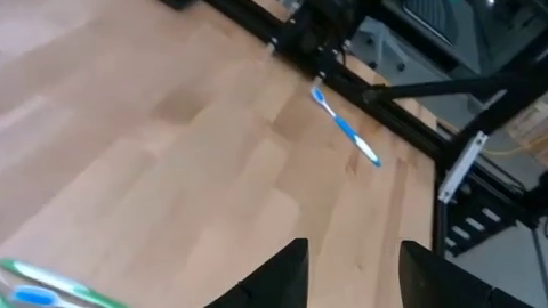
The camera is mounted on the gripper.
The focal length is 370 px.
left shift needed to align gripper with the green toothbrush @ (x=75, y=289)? yes
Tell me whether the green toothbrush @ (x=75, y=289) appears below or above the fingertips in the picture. In the picture, the green toothbrush @ (x=75, y=289) is below the fingertips.
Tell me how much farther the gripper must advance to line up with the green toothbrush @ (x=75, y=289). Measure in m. The green toothbrush @ (x=75, y=289): 0.174 m.
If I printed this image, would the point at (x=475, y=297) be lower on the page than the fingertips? Yes.
